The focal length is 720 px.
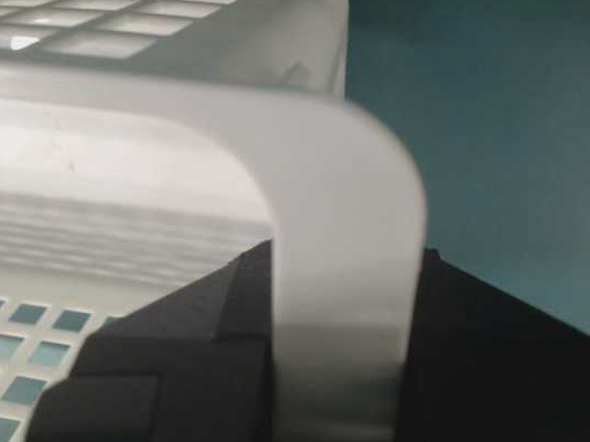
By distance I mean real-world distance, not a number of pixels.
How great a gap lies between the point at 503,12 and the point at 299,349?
5.20 inches

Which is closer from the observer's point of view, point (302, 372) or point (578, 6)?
point (302, 372)

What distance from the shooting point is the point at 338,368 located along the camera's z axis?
0.096 metres

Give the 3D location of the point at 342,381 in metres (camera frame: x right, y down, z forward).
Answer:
(0.006, 0.022, 0.097)

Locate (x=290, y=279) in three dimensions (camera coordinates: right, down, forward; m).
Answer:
(-0.001, 0.007, 0.091)

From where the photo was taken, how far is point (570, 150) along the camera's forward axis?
20.4 cm

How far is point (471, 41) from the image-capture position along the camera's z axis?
0.643 ft

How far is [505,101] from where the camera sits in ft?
0.661

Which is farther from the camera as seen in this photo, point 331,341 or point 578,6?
point 578,6

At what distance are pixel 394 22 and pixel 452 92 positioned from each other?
0.026 meters

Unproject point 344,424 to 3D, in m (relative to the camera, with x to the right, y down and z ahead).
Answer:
(0.007, 0.029, 0.100)

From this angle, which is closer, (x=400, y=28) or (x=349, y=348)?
(x=349, y=348)

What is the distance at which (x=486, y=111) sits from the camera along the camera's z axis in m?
0.204

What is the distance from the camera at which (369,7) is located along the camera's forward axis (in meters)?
0.197

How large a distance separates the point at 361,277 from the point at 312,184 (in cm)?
1.4

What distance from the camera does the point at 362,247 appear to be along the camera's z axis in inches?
3.48

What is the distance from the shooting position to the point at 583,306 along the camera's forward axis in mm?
227

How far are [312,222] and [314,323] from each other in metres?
0.014

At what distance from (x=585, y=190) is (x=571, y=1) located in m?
0.055

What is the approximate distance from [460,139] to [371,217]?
13.0 centimetres

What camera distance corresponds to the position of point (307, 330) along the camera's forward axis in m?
0.094
